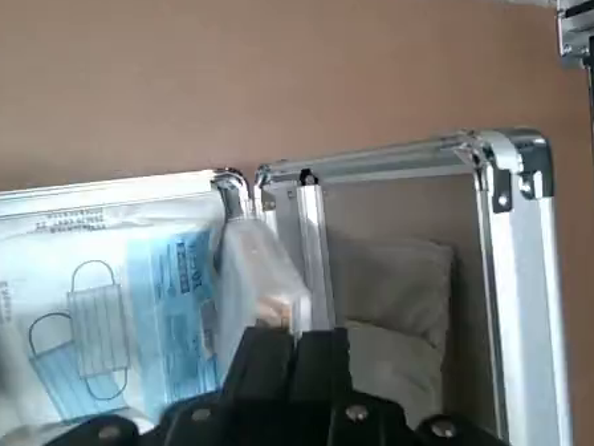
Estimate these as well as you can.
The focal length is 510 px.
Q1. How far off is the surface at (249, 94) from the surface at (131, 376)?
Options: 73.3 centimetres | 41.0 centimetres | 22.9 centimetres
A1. 22.9 centimetres

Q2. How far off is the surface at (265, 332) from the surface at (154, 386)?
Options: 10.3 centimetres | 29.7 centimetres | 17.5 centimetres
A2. 17.5 centimetres

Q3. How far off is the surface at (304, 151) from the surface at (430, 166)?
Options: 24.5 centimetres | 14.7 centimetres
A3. 24.5 centimetres

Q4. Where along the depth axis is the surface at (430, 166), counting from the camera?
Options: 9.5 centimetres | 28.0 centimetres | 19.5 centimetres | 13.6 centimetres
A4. 19.5 centimetres

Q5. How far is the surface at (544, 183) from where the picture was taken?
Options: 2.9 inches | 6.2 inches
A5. 6.2 inches

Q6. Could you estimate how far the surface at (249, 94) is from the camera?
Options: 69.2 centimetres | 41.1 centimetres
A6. 41.1 centimetres

